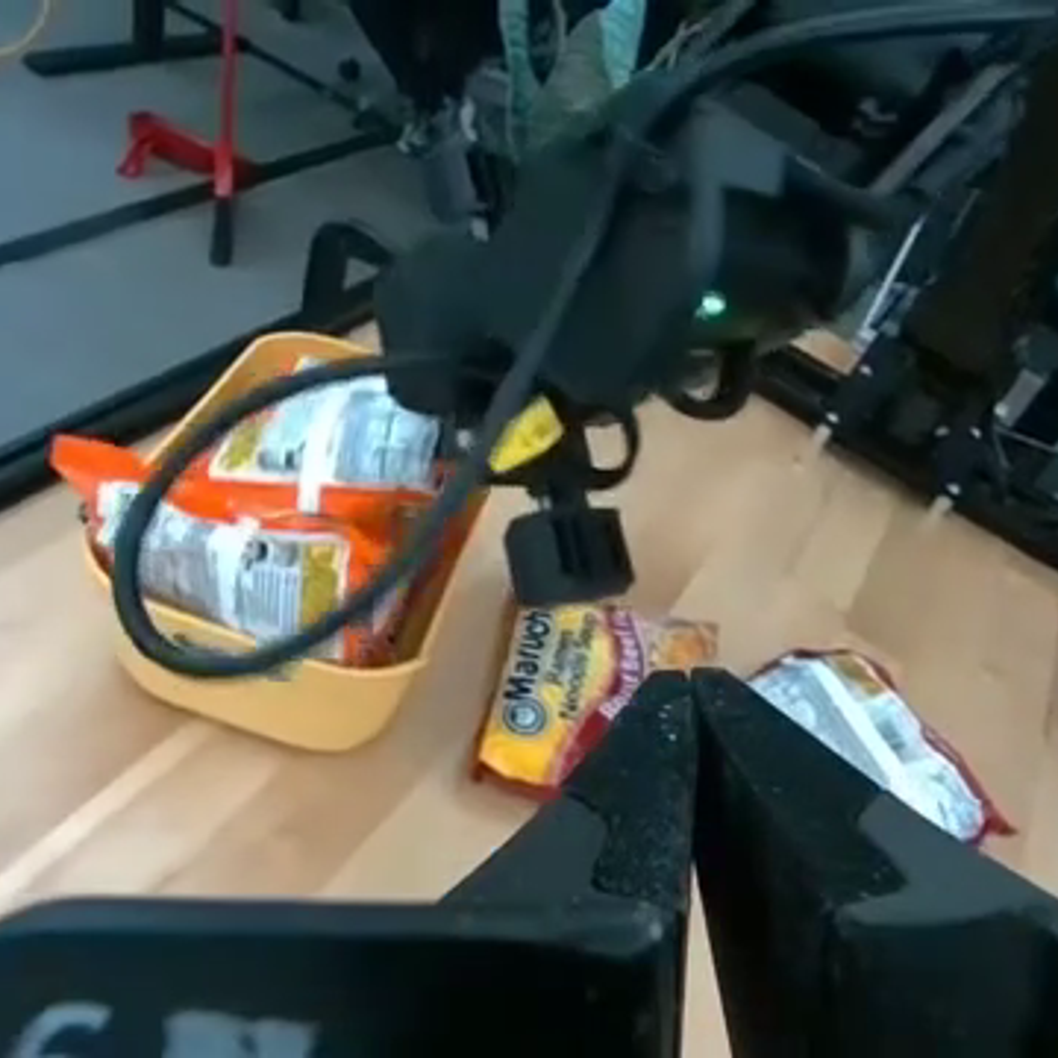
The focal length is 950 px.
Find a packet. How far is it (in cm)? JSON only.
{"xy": [830, 689], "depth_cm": 51.1}
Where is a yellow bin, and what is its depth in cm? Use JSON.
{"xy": [321, 706], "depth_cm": 38.9}
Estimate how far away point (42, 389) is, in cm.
164.3
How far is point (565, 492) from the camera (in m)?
0.35
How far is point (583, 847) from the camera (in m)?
0.07
